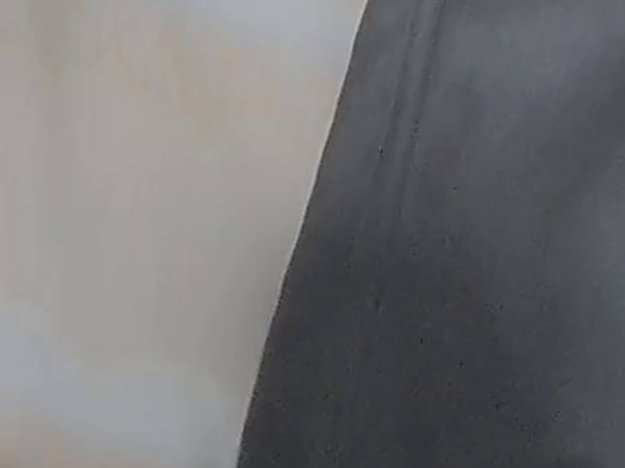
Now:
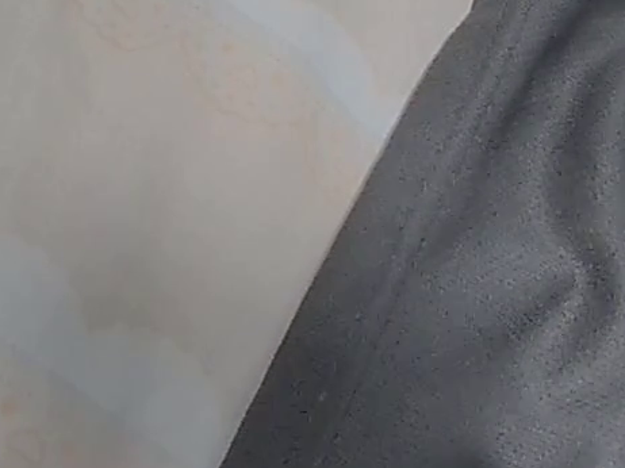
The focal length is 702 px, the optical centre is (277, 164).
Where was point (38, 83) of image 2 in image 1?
out of view
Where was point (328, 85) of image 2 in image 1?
out of view
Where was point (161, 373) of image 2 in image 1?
out of view
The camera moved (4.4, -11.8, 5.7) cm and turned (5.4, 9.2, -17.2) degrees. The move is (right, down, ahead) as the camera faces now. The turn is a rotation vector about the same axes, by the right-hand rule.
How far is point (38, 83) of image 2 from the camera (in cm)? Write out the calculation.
In image 1: out of view, so can't triangulate
Depth ~ 12.3 cm
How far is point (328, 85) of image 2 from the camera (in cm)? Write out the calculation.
In image 1: out of view, so can't triangulate
Depth ~ 14.7 cm
